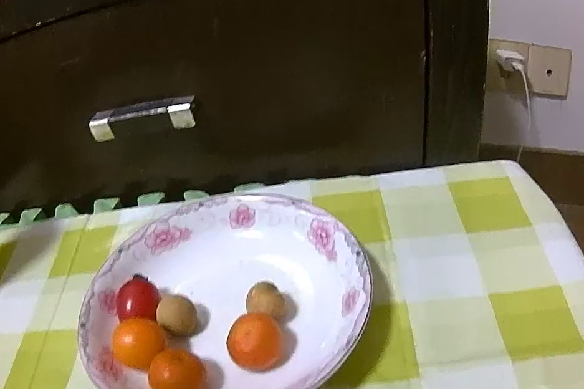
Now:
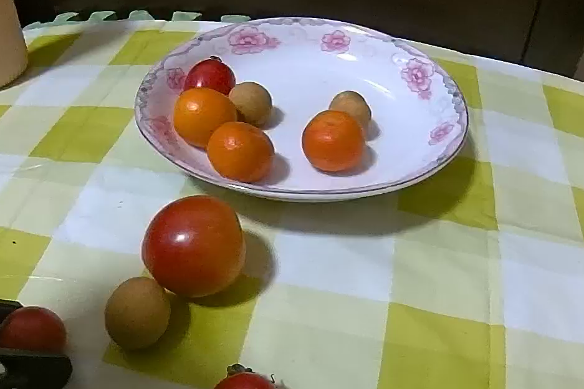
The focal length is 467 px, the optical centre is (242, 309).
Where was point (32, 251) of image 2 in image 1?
out of view
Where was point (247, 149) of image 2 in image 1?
[182, 377]
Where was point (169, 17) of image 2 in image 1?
[91, 210]
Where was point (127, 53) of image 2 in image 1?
[62, 261]
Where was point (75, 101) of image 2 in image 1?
[28, 325]
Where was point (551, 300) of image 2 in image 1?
out of view
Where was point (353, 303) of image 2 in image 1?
out of view
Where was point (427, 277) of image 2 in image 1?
out of view
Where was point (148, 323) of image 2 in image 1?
out of view
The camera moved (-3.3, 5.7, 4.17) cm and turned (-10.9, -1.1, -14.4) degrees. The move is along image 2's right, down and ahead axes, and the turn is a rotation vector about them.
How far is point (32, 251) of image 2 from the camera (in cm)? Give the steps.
Same point in image 1: out of view, so can't triangulate
Estimated depth ~ 22.5 cm
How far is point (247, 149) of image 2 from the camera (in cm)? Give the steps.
Same point in image 1: (182, 377)
Lens distortion: too large to triangulate
Estimated depth ~ 21.1 cm
